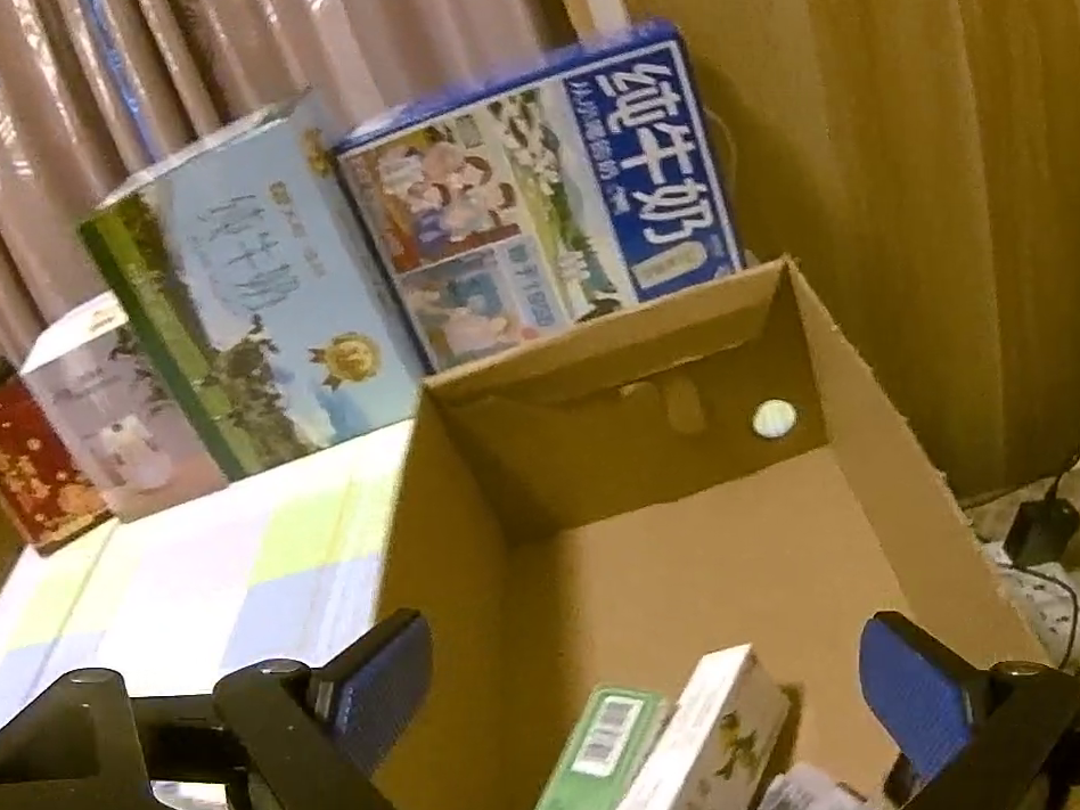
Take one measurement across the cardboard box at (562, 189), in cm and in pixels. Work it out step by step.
Real size ≈ 27.4 cm
Endpoints: (379, 252), (706, 141)
Size in the image = sqrt((706 - 379)^2 + (252 - 141)^2) = 345 px
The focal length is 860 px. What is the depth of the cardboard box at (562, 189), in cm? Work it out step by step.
Depth = focal length * real size / size in the image = 860 * 27.4 / 345 = 68.3 cm
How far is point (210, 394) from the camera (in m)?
0.653
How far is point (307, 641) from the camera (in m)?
0.511
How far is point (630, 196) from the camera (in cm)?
64.5
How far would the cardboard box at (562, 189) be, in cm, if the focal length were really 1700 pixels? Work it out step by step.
Depth = focal length * real size / size in the image = 1700 * 27.4 / 345 = 135.0 cm
